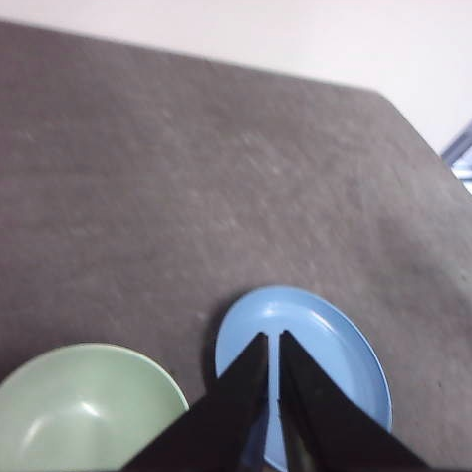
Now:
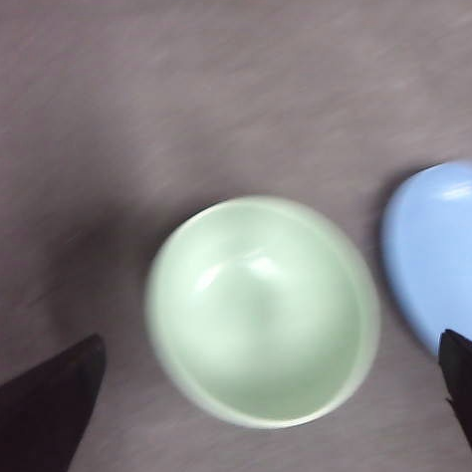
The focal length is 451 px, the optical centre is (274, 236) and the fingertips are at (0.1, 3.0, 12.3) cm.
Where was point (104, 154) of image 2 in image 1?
out of view
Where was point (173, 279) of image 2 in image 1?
out of view
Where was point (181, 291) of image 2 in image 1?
[7, 448]
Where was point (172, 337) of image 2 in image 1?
out of view
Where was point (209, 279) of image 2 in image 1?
[38, 430]
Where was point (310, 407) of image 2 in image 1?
out of view
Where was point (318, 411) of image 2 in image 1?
out of view
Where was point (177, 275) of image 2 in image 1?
[2, 430]
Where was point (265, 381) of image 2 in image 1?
out of view
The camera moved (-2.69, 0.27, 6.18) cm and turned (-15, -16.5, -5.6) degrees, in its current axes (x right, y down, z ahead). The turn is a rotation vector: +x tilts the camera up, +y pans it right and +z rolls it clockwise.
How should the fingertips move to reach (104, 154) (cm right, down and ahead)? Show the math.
Same point in image 1: out of view, so can't triangulate
Estimated depth ≈ 32.9 cm
Right of the camera = (x - centre x) × depth / focal length = (104 - 274) × 32.9 / 451 = -12.4 cm
Down from the camera = (y - centre y) × depth / focal length = (154 - 236) × 32.9 / 451 = -6.0 cm
From the fingertips = (right, down, depth) - fingertips = (-12.4, -6.0, 32.9) - (0.1, 3.0, 12.3) = (-12.5, -9.0, 20.6) cm
Is that point where the fingertips would close? no
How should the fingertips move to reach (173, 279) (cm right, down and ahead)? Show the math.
Same point in image 1: out of view, so can't triangulate
Estimated depth ≈ 27.4 cm
Right of the camera = (x - centre x) × depth / focal length = (173 - 274) × 27.4 / 451 = -6.1 cm
Down from the camera = (y - centre y) × depth / focal length = (279 - 236) × 27.4 / 451 = 2.6 cm
From the fingertips = (right, down, depth) - fingertips = (-6.1, 2.6, 27.4) - (0.1, 3.0, 12.3) = (-6.2, -0.4, 15.1) cm
Is that point where the fingertips would close? no
